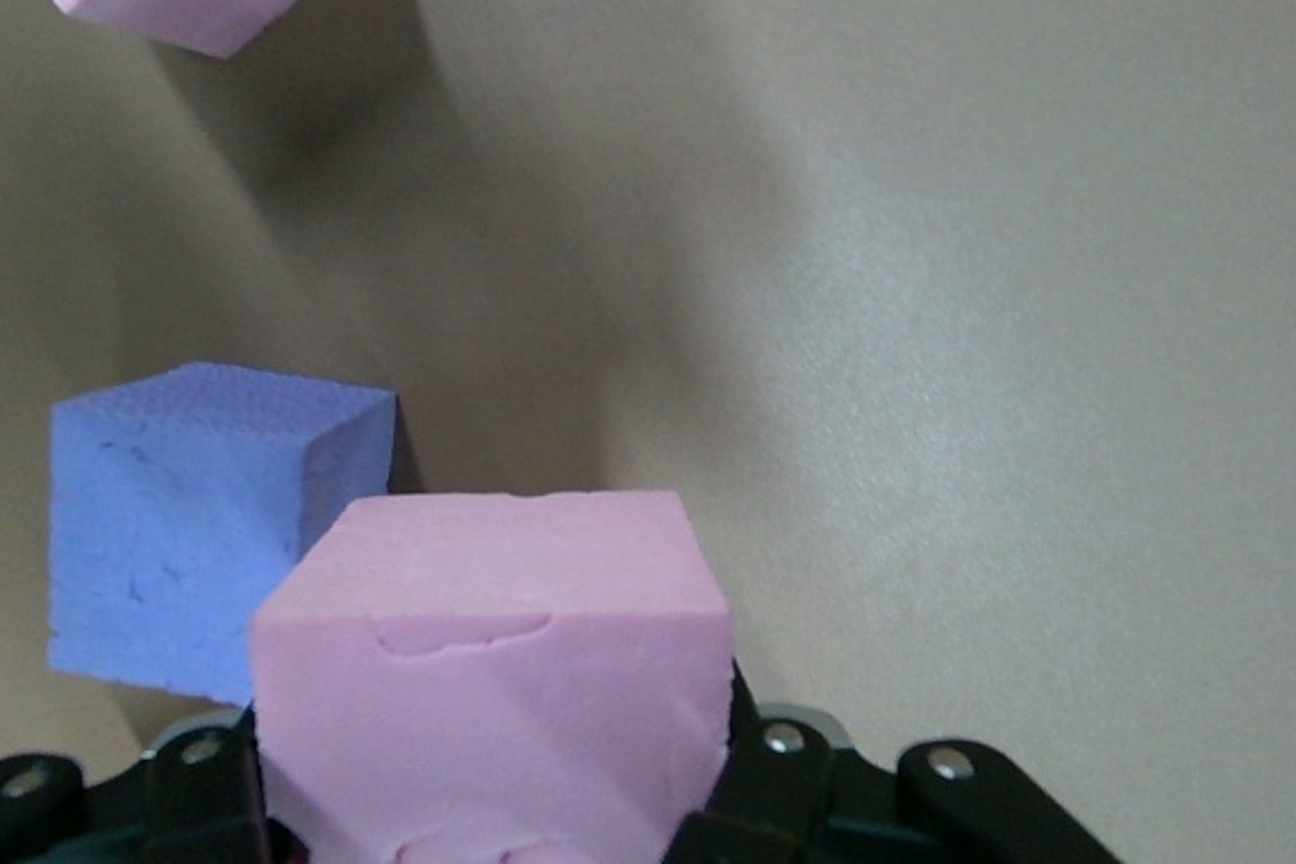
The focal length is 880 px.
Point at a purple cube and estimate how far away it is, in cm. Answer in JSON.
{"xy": [208, 521], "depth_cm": 18.4}
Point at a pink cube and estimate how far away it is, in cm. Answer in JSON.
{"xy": [494, 690], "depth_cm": 10.6}
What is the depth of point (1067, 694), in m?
0.225
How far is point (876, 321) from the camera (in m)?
0.220
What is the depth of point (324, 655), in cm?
10.6
